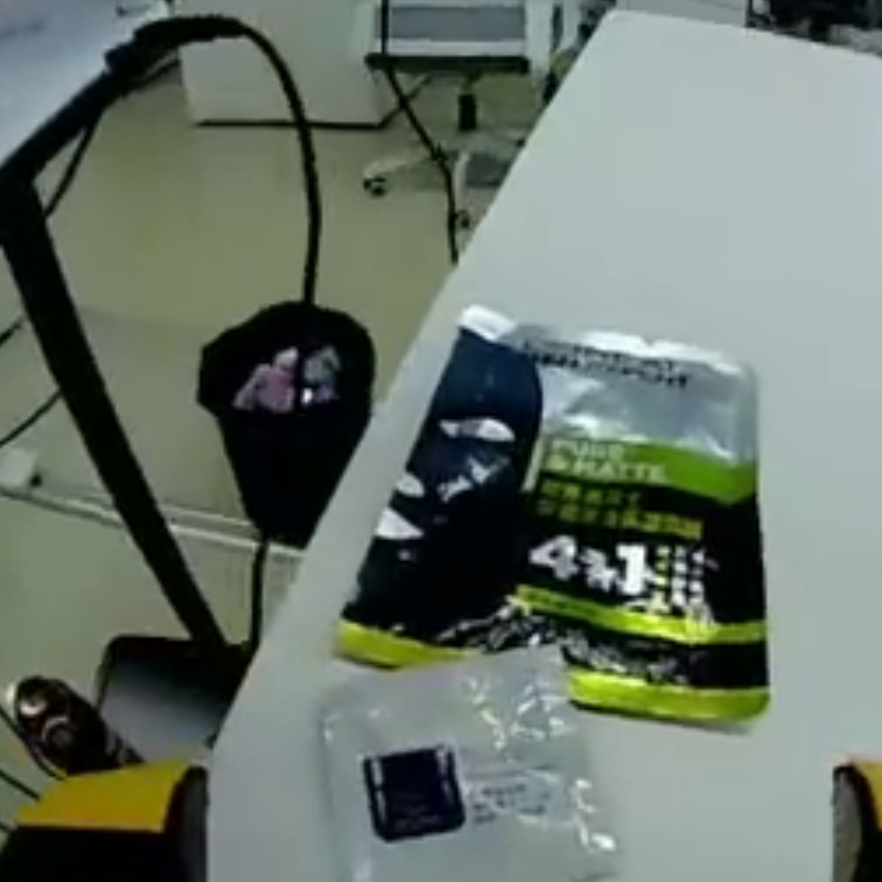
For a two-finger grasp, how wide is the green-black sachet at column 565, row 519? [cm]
11.5cm

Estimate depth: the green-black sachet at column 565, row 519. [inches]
8.9in

